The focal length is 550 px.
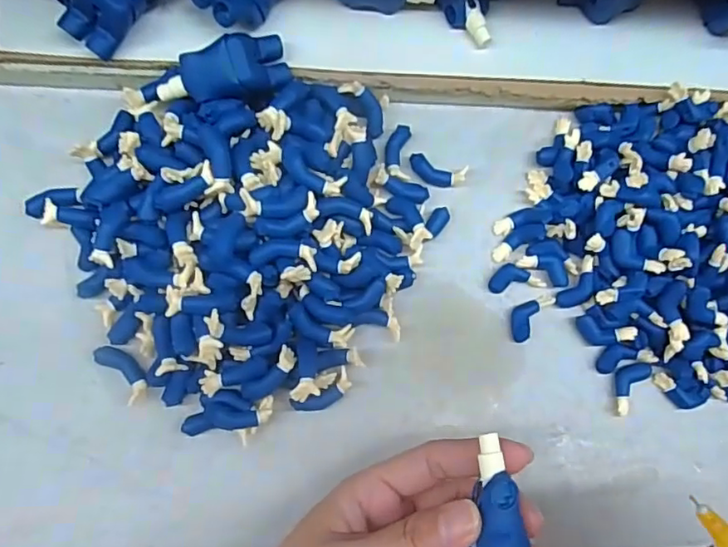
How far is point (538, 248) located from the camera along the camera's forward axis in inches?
10.81

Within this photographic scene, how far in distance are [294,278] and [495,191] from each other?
116 millimetres

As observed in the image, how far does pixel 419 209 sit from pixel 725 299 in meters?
0.156

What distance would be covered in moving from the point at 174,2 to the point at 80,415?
0.631ft

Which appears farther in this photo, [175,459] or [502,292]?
[502,292]

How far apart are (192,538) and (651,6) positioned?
34.7cm

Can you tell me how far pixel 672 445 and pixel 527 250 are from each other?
0.402 feet

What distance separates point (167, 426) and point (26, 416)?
6.1cm

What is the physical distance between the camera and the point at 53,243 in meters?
0.261

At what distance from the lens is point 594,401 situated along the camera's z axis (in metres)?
0.264

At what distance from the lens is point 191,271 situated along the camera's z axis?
24.4 cm

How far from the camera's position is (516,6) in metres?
0.288

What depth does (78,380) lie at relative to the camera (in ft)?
0.826

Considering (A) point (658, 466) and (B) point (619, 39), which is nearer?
(A) point (658, 466)

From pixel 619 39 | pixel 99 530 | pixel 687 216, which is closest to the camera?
pixel 99 530

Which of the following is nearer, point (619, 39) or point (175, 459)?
point (175, 459)

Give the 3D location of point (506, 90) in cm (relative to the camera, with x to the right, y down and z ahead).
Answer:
(7.2, -9.0, 28.1)

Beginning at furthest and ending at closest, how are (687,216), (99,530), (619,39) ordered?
(619,39) > (687,216) > (99,530)

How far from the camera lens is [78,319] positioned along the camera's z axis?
256 millimetres

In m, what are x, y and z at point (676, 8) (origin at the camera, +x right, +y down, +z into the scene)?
(0.166, -0.139, 0.295)

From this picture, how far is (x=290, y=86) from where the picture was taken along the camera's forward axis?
0.262m

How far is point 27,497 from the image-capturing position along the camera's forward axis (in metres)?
0.241

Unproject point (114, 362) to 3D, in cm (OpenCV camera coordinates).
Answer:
(-10.9, 4.0, 24.9)
